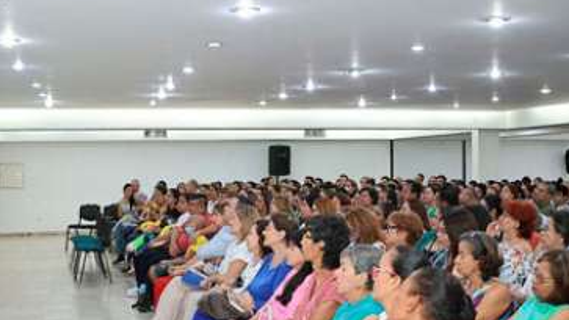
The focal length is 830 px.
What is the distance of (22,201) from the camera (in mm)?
19187

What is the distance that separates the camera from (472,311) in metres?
2.43

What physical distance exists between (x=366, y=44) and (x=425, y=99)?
6.47 m

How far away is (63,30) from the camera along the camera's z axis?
257 inches

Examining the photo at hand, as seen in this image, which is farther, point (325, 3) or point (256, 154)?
point (256, 154)

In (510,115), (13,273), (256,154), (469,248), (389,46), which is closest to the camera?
(469,248)

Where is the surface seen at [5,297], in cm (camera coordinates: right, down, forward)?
(-316, 155, 934)

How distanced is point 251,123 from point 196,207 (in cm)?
644

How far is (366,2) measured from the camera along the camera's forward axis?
565 centimetres

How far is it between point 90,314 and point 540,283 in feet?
18.7

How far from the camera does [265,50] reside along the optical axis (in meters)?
7.90

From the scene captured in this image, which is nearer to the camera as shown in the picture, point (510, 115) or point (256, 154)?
point (510, 115)

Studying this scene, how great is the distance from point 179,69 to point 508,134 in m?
10.7

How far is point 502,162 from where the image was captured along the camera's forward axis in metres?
21.8

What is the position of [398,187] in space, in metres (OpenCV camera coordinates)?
(1.78, 0.43, 12.96)

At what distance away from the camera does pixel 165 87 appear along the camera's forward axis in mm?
11107

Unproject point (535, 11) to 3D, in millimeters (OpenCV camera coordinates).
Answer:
(1804, -1062, 6060)

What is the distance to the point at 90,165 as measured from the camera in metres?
19.5

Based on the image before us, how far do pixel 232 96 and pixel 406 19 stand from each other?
22.0 ft

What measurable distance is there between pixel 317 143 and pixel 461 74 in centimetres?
1066

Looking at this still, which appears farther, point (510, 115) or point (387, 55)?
point (510, 115)

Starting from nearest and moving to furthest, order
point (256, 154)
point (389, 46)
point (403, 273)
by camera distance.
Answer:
point (403, 273), point (389, 46), point (256, 154)

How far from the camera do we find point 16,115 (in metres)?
14.5
